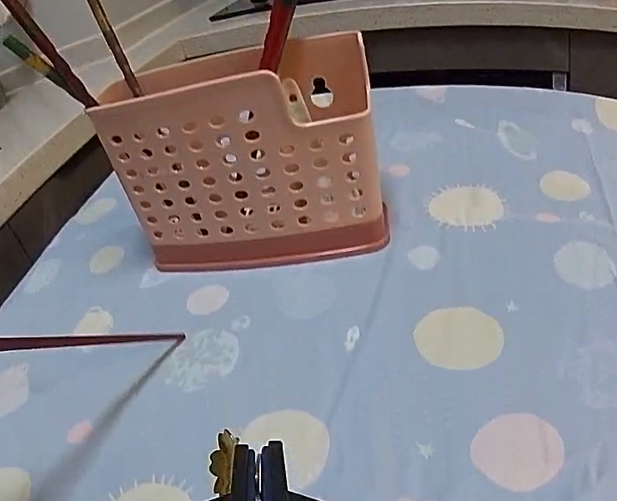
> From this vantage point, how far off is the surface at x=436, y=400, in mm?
Roughly 262 millimetres.
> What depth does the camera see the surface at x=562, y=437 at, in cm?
Roughly 22.8 centimetres.
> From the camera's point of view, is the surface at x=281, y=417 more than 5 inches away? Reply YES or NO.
YES.
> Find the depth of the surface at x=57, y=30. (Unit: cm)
Roughly 90.5 centimetres.
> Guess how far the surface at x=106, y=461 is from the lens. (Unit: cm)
Roughly 26.4 centimetres.
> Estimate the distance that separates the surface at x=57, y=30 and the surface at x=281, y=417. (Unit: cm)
Roughly 97.4 centimetres.
